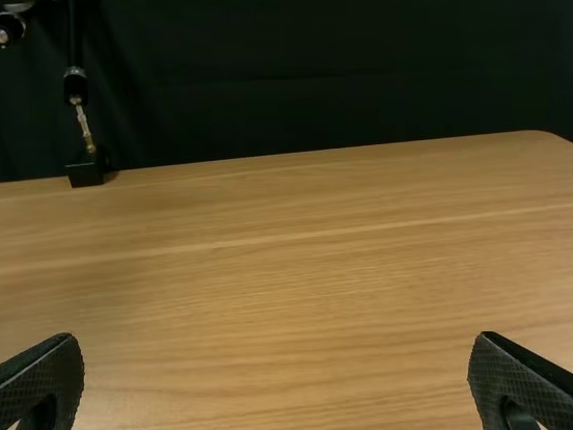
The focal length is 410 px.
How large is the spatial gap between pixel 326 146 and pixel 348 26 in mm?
202

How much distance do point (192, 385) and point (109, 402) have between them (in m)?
0.055

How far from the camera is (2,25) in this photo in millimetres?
456

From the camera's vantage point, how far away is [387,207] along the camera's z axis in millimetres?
466

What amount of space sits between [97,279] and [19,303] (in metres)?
0.068

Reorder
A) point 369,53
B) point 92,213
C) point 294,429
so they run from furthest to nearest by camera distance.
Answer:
point 369,53, point 92,213, point 294,429

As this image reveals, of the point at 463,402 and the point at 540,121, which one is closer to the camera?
the point at 463,402

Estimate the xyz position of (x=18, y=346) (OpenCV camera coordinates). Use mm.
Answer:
(-213, 104, 311)

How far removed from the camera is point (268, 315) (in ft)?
1.073

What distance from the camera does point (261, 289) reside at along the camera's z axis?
1.168ft

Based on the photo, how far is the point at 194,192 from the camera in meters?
0.525

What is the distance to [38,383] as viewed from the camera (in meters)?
0.078

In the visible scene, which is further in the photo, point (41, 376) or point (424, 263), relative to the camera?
point (424, 263)

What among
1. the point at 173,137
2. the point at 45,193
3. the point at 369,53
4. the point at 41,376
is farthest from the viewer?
the point at 173,137

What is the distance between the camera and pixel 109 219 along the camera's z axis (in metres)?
0.477

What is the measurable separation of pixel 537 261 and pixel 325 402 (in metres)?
0.241

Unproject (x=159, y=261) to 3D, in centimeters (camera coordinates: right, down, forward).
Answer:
(-12.7, 4.6, 39.9)

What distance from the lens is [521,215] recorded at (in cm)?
43.5

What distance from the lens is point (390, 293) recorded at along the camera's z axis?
0.342 m

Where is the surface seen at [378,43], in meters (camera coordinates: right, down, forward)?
(0.148, -0.278, 0.649)

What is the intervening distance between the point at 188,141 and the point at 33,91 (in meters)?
0.256

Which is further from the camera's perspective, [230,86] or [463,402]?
[230,86]

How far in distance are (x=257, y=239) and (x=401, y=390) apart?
0.210 metres
